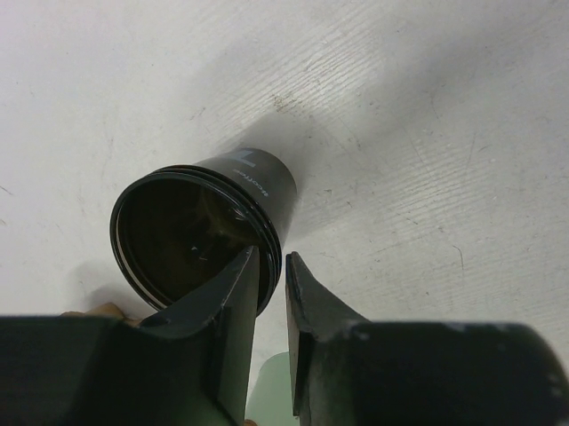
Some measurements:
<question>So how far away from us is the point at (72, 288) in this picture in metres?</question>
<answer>0.374 m</answer>
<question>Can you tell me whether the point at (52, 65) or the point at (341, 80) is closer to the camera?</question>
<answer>the point at (341, 80)</answer>
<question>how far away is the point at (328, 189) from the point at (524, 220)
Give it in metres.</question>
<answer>0.126 m</answer>
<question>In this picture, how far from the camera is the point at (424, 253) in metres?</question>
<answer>0.247 m</answer>
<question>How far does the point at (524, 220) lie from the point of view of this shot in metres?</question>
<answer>0.219 m</answer>
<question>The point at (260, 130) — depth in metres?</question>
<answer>0.243 m</answer>
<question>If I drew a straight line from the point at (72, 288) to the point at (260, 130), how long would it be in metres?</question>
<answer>0.285 m</answer>
